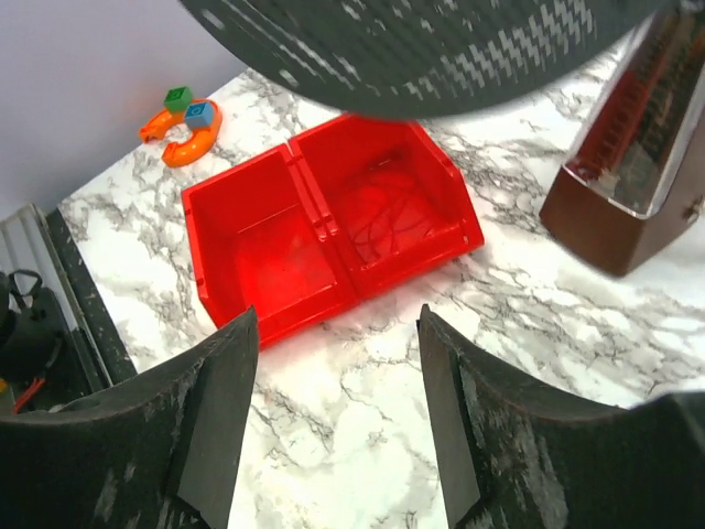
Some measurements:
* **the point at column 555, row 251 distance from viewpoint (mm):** 387
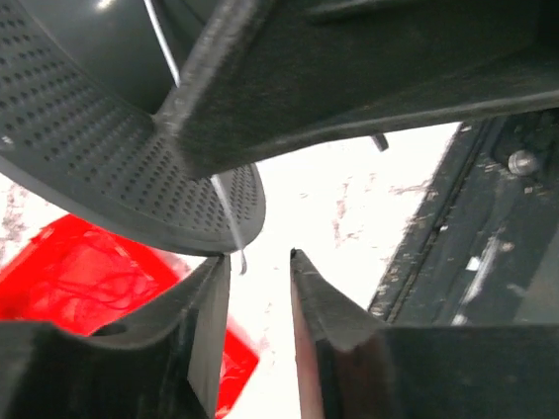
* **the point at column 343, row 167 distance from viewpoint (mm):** 441
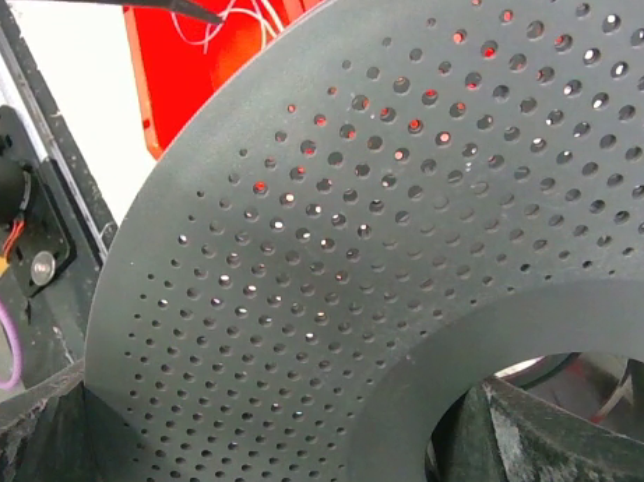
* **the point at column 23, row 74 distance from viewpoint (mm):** 552
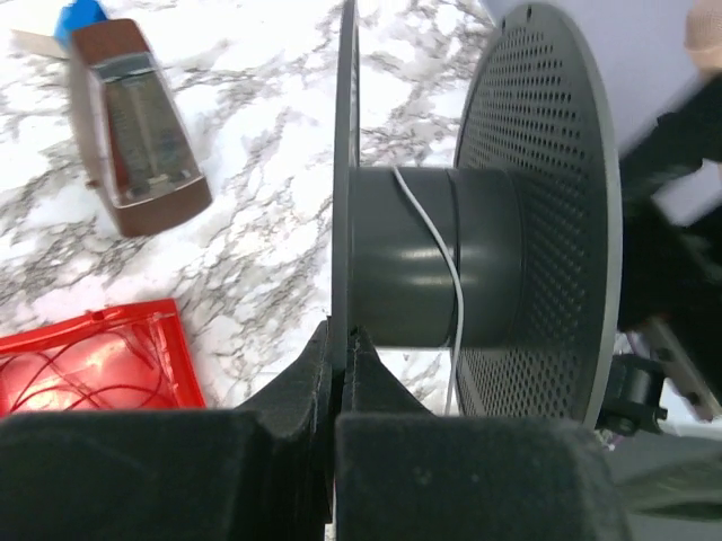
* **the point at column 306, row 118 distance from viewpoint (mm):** 512
